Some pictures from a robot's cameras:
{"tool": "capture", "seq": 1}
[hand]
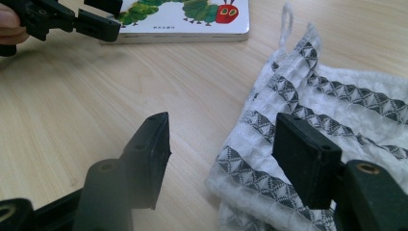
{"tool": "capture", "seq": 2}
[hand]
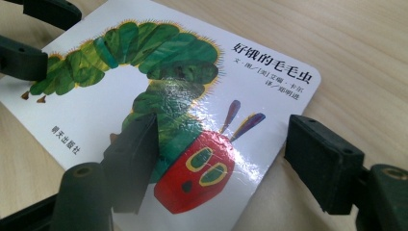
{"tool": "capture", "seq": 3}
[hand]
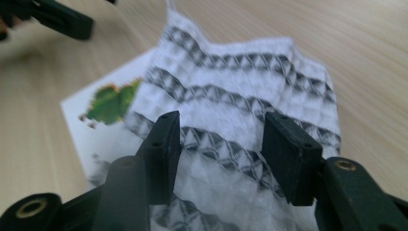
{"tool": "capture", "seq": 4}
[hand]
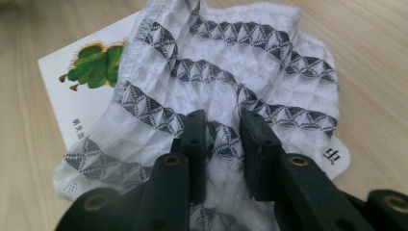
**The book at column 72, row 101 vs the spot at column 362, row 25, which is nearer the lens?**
The book at column 72, row 101 is closer to the camera.

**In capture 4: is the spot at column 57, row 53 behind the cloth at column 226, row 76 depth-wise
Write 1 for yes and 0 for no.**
1

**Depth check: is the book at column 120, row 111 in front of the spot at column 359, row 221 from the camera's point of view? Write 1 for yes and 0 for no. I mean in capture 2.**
0

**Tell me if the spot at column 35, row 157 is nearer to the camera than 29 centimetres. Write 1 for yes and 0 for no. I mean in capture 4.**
1

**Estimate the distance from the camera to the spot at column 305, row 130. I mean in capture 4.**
The camera is 9.6 centimetres from the spot at column 305, row 130.

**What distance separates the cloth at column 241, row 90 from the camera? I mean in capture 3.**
Close to 15.1 centimetres.

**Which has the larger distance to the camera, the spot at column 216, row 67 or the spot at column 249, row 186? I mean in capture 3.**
The spot at column 216, row 67 is further away.

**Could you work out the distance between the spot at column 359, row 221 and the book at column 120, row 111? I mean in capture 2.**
~10.5 centimetres

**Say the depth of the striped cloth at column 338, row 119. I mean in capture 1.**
That's 15.2 centimetres.

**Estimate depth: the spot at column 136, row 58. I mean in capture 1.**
Approximately 23.3 centimetres.

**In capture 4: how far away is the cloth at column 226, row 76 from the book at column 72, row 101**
It comes to 10.0 centimetres.

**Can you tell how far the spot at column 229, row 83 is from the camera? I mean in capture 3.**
About 16.1 centimetres.

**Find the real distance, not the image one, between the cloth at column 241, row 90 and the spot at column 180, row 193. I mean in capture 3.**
It comes to 8.3 centimetres.

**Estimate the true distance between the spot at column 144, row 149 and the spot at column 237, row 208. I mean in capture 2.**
Looks like 4.3 centimetres.

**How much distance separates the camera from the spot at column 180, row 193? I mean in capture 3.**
Around 10.4 centimetres.

